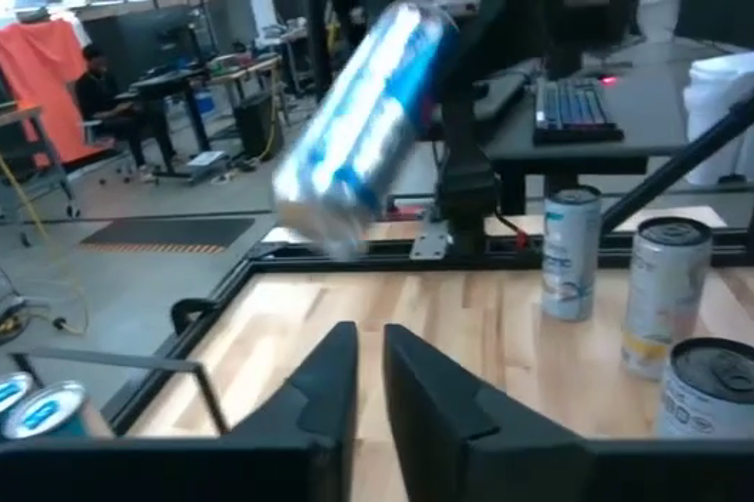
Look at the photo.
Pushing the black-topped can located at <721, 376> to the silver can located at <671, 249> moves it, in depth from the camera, farther
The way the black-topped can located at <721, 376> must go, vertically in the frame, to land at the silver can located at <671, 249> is up.
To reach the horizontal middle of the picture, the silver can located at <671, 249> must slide left.
